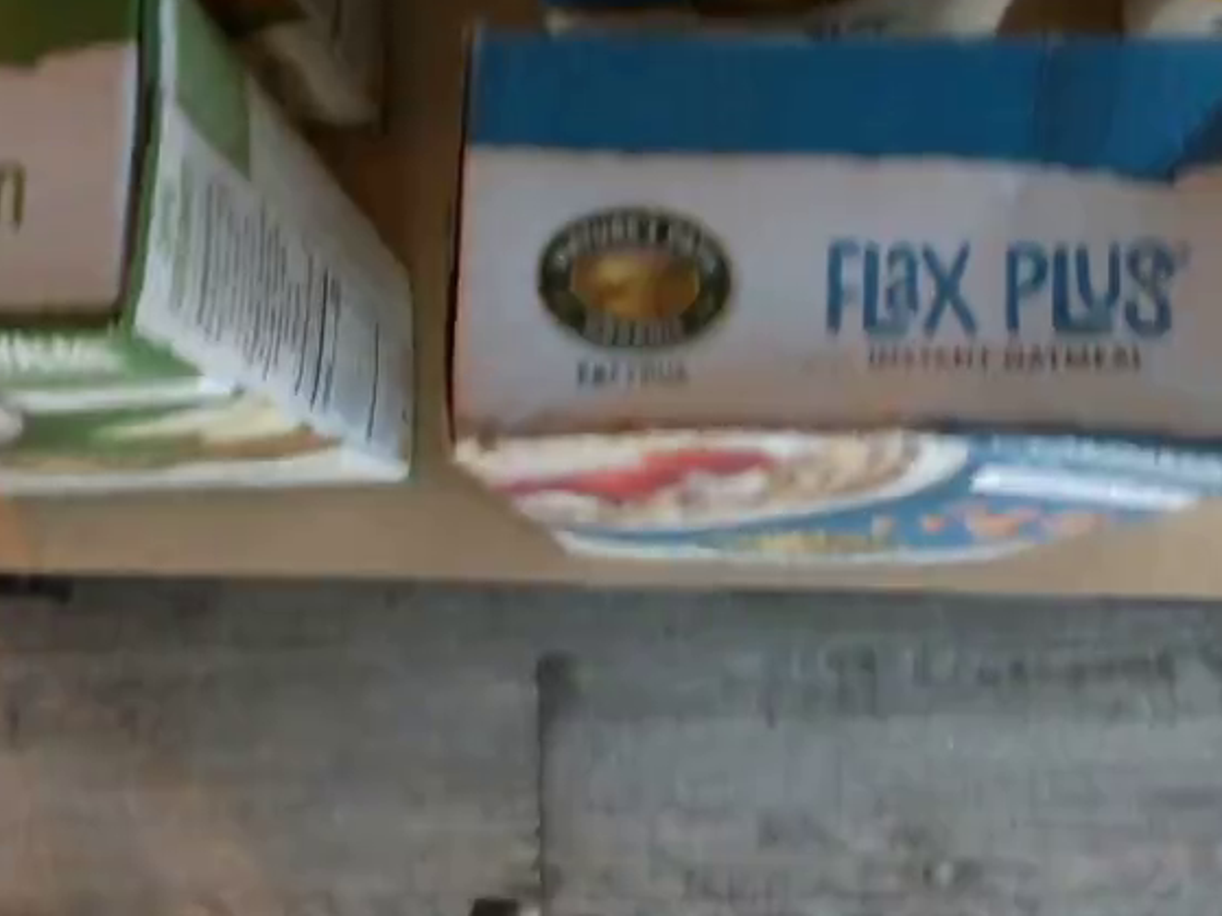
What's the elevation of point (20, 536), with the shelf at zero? It's 0.0 cm up.
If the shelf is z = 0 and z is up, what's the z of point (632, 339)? Its height is 20.0 cm.
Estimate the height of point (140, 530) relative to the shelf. Its height is 0.0 cm.
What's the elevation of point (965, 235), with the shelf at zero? It's 19.9 cm up.
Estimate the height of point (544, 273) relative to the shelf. It's 20.1 cm up.
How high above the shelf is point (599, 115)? Its height is 19.9 cm.
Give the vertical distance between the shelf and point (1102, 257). It's 20.0 cm up.
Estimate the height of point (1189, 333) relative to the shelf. Its height is 20.2 cm.
